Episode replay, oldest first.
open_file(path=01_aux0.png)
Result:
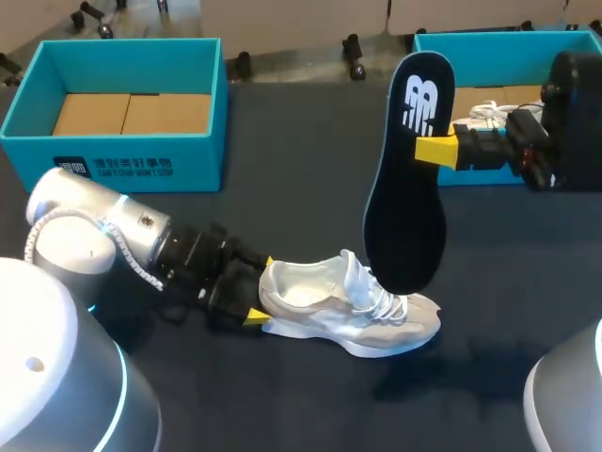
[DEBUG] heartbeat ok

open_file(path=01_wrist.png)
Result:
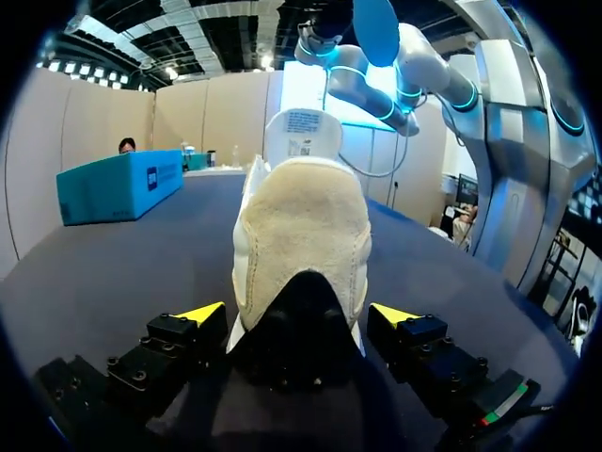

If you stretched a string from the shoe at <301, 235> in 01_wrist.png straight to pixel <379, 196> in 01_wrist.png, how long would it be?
2.51 m.
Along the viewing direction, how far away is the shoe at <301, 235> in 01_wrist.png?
0.08 m.
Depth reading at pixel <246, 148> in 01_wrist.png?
2.11 m.
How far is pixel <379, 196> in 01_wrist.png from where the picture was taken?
2.34 m.
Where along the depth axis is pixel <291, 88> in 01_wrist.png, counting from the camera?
1.50 m.
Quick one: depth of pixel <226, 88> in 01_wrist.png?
1.82 m.
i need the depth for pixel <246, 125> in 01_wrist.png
2.01 m.
